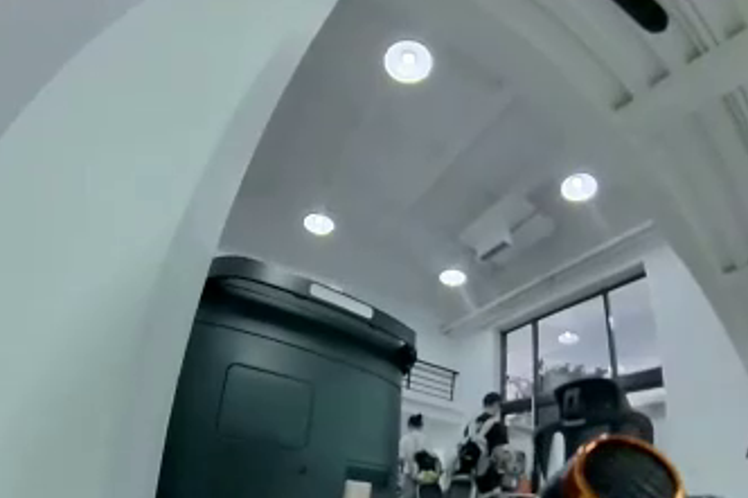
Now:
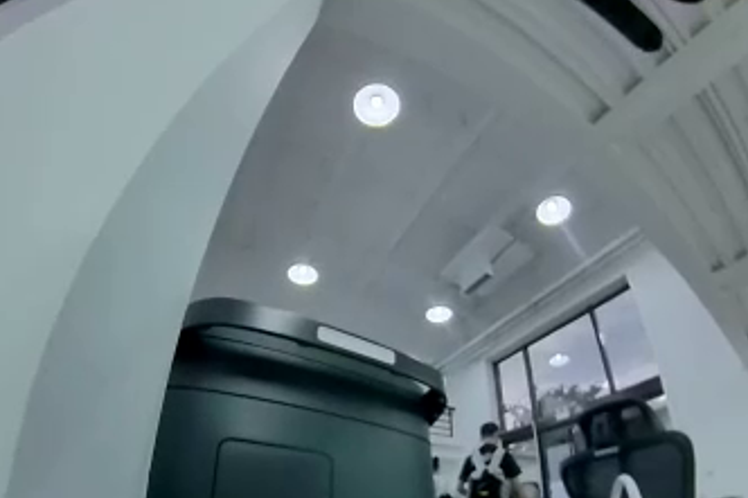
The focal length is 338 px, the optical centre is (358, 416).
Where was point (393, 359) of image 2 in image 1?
[371, 315]
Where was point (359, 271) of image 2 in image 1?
[376, 225]
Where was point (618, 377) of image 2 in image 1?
[622, 363]
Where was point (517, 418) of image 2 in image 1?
[519, 390]
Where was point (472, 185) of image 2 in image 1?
[498, 152]
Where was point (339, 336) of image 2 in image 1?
[328, 293]
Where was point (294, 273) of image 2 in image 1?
[309, 222]
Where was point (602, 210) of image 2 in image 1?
[625, 194]
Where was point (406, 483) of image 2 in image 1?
[376, 418]
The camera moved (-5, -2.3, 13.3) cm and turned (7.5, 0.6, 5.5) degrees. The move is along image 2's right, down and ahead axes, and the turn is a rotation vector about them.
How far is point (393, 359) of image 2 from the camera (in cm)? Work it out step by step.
Same point in image 1: (371, 315)
Lens distortion: small
Corrected for the turn = (371, 315) rotated by (-7.5, -0.6, -5.5) degrees = (360, 361)
Shift in x = 360 - 393 = -33 px
Pixels from centre = 360 - 358 = 2 px
Depth = (focal length * move right - pixels from centre * move ahead) / shift = (338 * (-5) - 2 * 13.3) / (-33) = (-1690 - 26.6) / (-33) = -1716.6 / (-33) = 52.0 cm
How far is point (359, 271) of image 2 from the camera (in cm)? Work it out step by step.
Same point in image 1: (376, 225)
Lens distortion: too large to triangulate
Depth by eye: about 551.3 cm
